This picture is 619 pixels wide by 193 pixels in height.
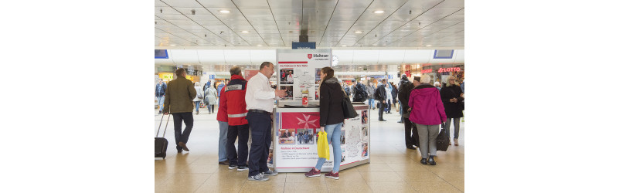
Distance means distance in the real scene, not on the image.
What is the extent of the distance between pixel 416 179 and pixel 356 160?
35.8 inches

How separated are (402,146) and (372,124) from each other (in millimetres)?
4121

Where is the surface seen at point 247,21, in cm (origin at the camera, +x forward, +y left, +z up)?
(916, 157, 191)

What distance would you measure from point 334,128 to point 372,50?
543 inches

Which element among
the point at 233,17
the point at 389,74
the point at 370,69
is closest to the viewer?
the point at 233,17

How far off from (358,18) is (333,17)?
26.5 inches

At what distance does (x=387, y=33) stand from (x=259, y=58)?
8.08 meters

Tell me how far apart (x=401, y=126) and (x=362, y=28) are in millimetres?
3028

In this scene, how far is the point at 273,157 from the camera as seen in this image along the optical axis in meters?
4.70

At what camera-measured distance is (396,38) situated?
1252cm

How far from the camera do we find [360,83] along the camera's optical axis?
11.9m

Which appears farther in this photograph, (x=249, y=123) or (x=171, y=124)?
(x=171, y=124)

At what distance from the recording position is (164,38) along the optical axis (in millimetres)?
12789

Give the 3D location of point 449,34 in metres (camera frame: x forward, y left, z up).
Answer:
(11.49, -4.45, 1.98)

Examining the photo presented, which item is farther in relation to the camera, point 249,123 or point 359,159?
point 359,159

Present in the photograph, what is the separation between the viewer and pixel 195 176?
14.8ft

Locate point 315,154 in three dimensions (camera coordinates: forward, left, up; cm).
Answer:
(469, -8, -76)

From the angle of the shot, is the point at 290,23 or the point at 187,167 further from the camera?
the point at 290,23

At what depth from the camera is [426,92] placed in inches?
198

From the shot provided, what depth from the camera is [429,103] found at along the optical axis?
5.03m

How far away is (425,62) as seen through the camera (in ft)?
61.9

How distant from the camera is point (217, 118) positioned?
5215mm

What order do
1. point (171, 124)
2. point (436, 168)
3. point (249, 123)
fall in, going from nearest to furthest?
1. point (249, 123)
2. point (436, 168)
3. point (171, 124)
